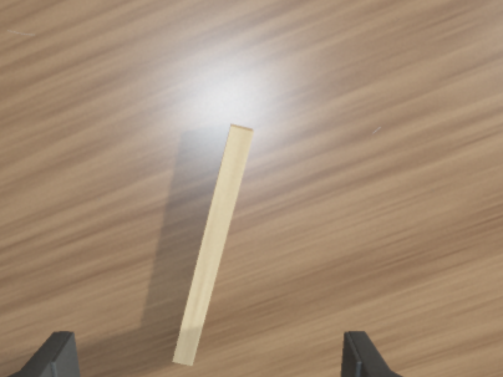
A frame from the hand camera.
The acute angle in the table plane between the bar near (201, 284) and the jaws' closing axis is 76 degrees.
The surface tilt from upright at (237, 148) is 90 degrees.
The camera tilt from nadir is 17 degrees.
